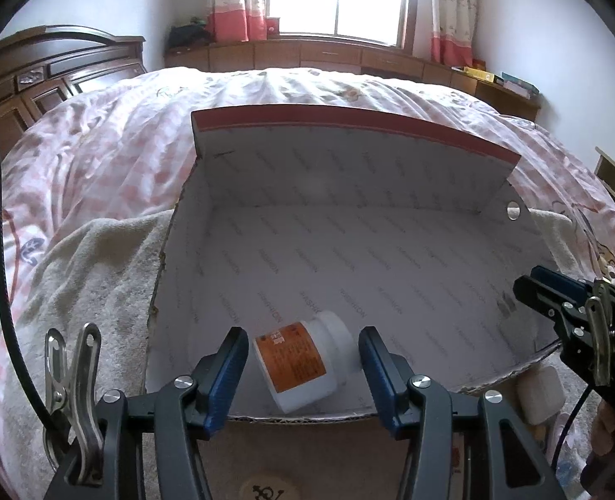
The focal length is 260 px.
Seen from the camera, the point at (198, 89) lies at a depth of 43 cm.
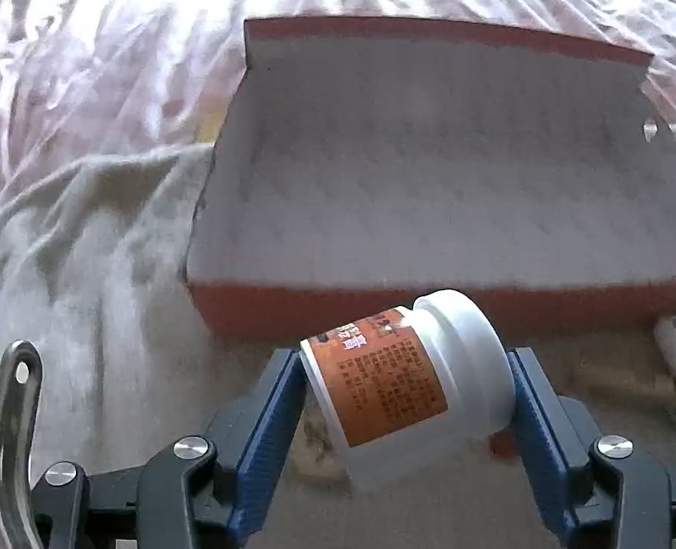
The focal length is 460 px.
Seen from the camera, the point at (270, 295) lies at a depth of 19 cm.
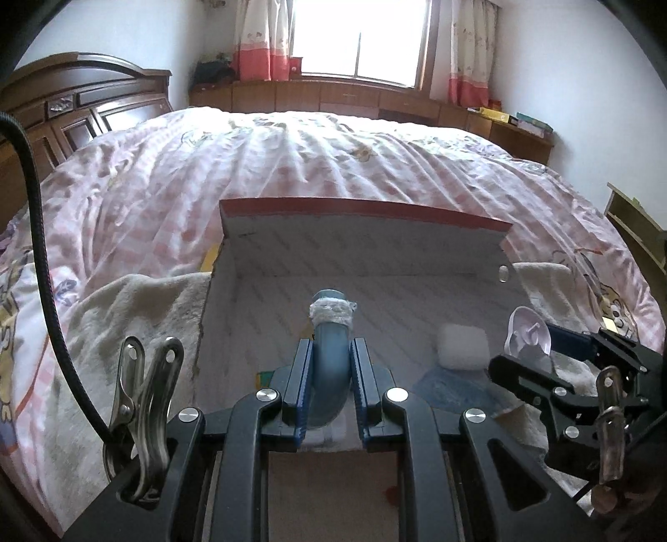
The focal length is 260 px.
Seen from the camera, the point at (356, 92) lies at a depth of 177 cm.
